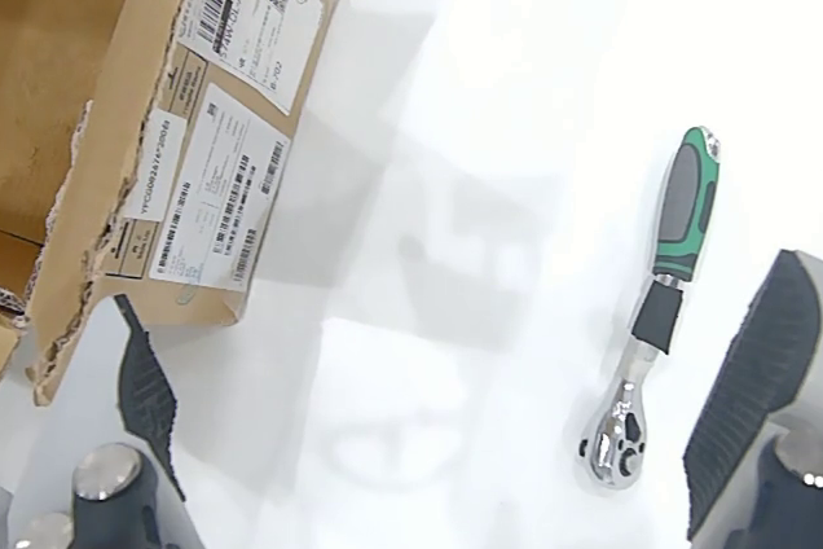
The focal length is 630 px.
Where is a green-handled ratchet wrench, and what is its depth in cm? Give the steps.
Position in the image: (614, 448)
Edges: (601, 486), (701, 127)
Size in the image = √((701 - 601)² + (486 - 127)²) = 373 px
Real size ≈ 20.3 cm
Distance from the camera = focal length · real size / size in the image = 630 · 20.3 / 373 = 34.3 cm
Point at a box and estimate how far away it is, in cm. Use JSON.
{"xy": [4, 3], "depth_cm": 43.3}
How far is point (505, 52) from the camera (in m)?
0.388
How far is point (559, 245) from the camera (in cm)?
36.9
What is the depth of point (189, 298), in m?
0.335
